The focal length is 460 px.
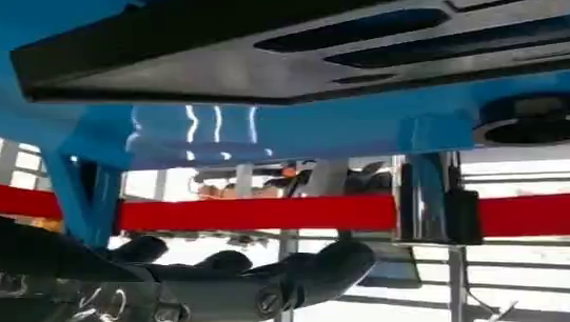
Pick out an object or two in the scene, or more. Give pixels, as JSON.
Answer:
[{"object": "black bracket", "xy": [350, 24]}, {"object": "red bar", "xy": [256, 213]}]

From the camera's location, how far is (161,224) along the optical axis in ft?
1.700

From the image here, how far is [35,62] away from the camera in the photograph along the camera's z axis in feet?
0.415

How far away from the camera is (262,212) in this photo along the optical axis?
1.603 ft

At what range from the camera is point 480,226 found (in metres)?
0.413

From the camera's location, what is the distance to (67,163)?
421 mm
